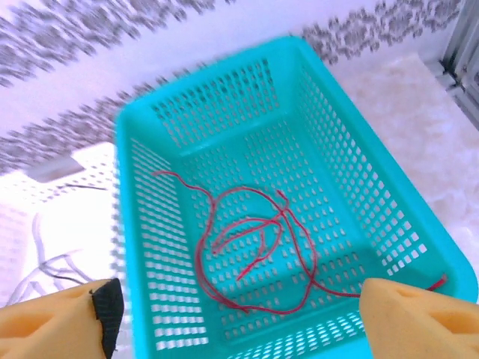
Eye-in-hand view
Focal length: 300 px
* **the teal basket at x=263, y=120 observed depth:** 0.442 m.
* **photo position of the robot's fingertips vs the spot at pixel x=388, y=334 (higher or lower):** Higher.
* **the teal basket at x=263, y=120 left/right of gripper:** Right.
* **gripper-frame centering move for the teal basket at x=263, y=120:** 0.037 m right, 0.035 m down.
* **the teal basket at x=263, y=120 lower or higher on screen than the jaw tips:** Higher.
